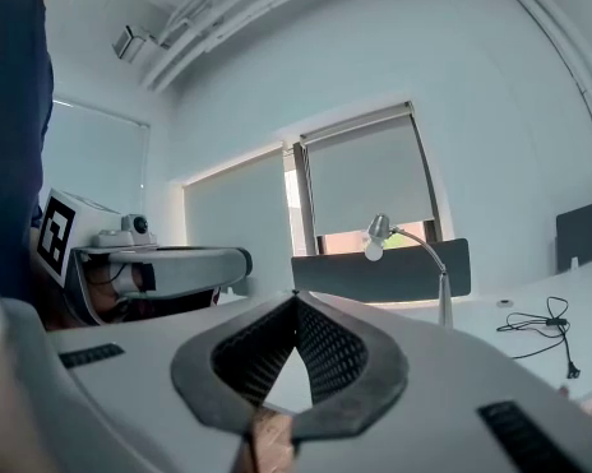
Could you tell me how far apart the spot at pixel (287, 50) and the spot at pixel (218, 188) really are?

1.24 metres

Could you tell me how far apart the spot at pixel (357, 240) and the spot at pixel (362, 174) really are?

0.42 metres

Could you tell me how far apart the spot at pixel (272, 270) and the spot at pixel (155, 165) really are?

1.58 metres

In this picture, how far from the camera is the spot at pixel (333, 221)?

1.16 metres

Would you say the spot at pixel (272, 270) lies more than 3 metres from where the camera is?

nope

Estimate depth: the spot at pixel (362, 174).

1.05 metres

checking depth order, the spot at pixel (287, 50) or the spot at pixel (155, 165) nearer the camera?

the spot at pixel (287, 50)

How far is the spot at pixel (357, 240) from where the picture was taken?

1.21 metres

